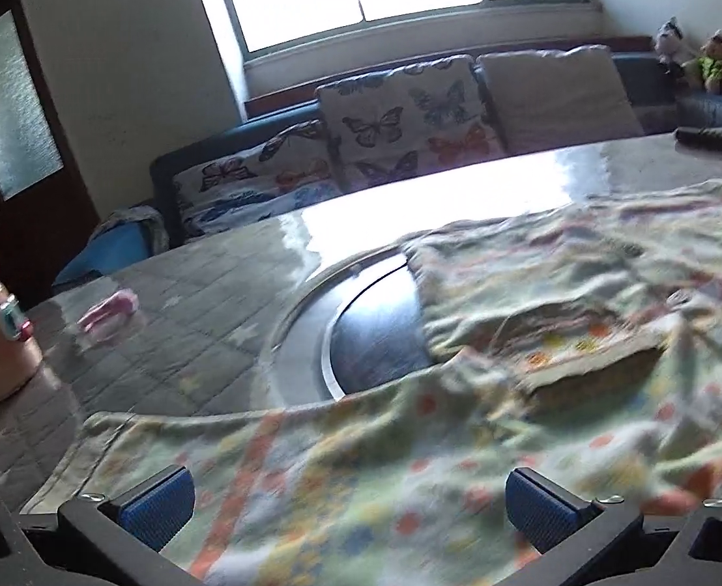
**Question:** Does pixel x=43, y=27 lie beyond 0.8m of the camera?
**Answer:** yes

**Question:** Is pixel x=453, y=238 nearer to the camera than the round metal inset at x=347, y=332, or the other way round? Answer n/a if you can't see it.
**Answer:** round metal inset at x=347, y=332

